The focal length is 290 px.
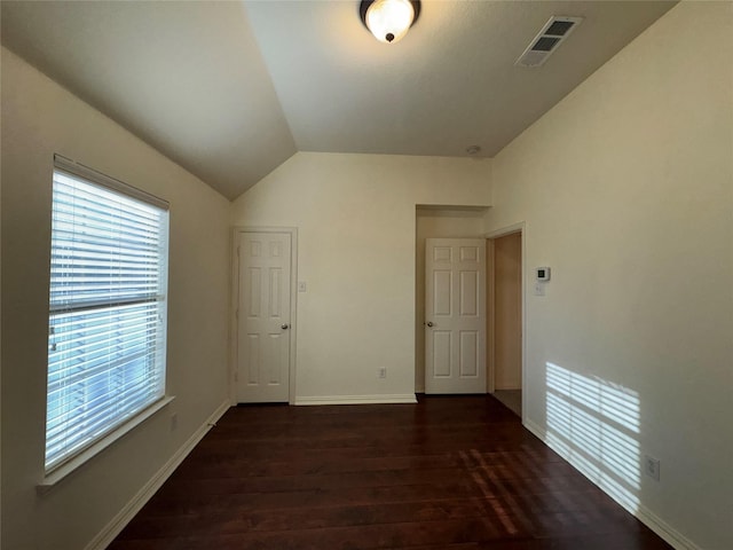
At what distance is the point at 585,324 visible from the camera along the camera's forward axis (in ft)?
7.00

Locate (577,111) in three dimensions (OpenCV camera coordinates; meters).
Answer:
(1.61, -1.24, 2.18)

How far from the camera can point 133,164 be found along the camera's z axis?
69.6 inches

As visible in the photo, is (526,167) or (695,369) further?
(526,167)

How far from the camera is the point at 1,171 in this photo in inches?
42.1

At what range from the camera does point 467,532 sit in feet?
5.31

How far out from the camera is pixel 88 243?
149cm

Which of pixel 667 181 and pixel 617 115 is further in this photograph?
pixel 617 115

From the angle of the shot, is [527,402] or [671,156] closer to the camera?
[671,156]

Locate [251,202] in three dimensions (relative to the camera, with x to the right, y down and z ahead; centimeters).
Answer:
(-133, -84, 329)

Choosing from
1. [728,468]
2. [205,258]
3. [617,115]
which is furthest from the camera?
[205,258]

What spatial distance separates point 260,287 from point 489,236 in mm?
2840

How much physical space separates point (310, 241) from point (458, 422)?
2.50 metres

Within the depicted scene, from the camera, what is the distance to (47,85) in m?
1.25

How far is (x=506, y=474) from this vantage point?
82.5 inches

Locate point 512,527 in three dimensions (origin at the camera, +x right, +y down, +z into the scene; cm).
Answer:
(85, 146, 165)

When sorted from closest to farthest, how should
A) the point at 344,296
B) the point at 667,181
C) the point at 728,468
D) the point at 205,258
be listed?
1. the point at 728,468
2. the point at 667,181
3. the point at 205,258
4. the point at 344,296

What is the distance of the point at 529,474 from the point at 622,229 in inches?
72.5

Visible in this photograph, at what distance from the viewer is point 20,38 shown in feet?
3.61

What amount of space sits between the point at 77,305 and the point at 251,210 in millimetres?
2092

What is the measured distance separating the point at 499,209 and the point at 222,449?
3.67m

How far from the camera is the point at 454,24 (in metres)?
1.60

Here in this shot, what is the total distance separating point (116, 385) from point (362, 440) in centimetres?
187
